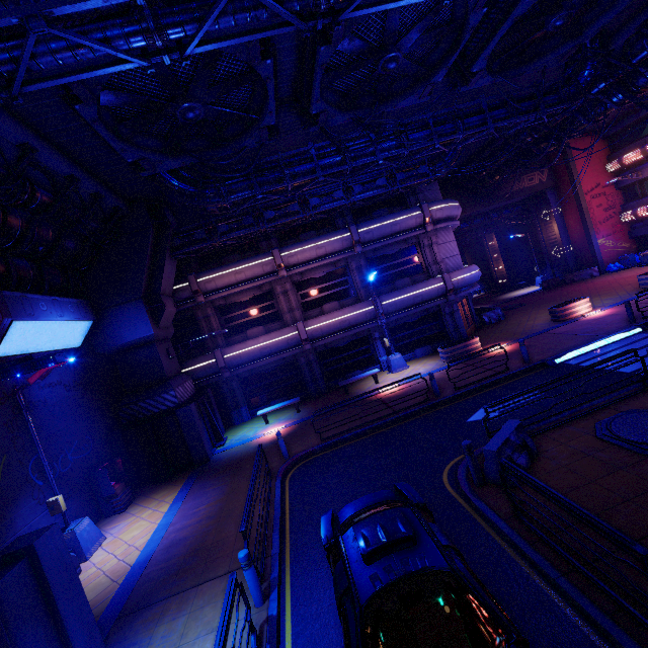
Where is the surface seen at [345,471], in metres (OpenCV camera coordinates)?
(0.71, 4.82, 10.61)

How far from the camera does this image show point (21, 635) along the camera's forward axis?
17.0 feet

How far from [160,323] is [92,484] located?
7.21 metres

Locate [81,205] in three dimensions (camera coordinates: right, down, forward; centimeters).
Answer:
(-987, -484, 1319)

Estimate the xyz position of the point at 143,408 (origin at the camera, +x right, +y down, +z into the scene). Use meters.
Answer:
(-8.53, 3.99, 15.30)

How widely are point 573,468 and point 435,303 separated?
1454 centimetres

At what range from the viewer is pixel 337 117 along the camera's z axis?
1177 cm

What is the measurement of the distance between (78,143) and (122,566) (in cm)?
1297

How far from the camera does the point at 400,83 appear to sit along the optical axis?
38.8 feet

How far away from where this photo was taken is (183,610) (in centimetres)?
682

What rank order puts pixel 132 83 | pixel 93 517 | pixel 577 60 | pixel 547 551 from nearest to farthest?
pixel 547 551, pixel 132 83, pixel 93 517, pixel 577 60

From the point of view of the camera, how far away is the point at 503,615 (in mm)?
3760

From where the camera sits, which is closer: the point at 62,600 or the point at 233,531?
the point at 62,600

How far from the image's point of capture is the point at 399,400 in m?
14.8

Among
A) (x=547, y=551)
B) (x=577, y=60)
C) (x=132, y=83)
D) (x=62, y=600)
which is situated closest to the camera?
(x=547, y=551)

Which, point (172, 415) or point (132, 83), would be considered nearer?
point (132, 83)

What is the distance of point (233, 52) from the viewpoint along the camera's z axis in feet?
25.1

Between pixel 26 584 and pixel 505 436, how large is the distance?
972 cm

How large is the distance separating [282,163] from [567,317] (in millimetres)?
17745

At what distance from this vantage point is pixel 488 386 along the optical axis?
1354 cm

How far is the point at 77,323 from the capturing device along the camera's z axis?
13.8 metres

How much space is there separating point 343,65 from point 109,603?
628 inches

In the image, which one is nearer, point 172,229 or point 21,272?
point 21,272
